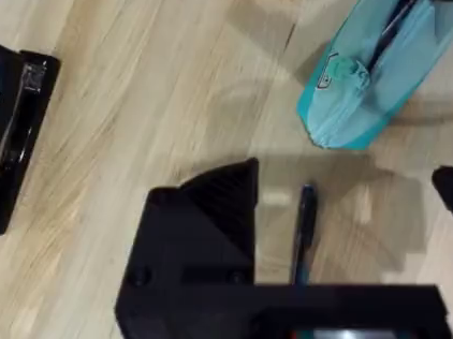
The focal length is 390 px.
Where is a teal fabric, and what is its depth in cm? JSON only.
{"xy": [353, 98], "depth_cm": 29.5}
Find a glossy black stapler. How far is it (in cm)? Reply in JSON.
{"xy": [17, 74], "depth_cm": 35.8}
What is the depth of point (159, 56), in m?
0.396
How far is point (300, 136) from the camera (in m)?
0.374
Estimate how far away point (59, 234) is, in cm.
38.0
